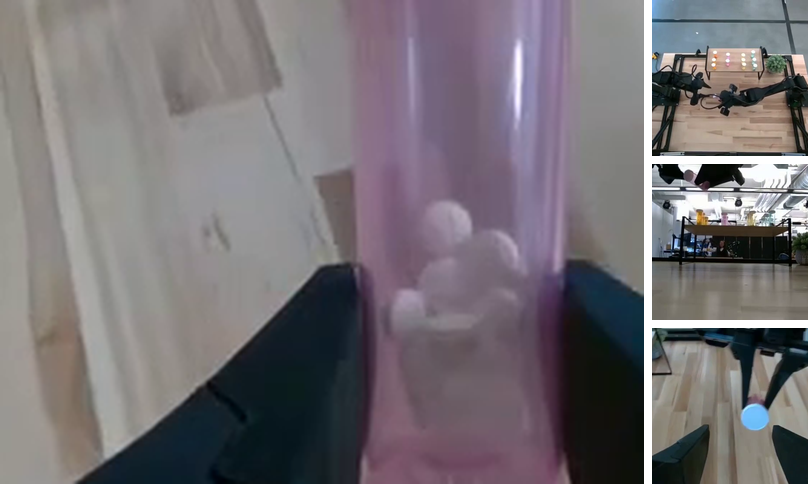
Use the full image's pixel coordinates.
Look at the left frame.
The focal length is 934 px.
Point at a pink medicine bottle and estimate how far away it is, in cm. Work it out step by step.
Pixel: (461, 200)
Opposite edges: (357, 208), (564, 208)
Span in the image = 564 - 357 = 207 px
Actual span ≈ 2.2 cm
Depth = focal length × actual span / span in the image = 934 × 2.2 / 207 = 9.9 cm
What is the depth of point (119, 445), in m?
0.284
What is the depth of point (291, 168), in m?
0.333
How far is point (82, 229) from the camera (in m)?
0.319
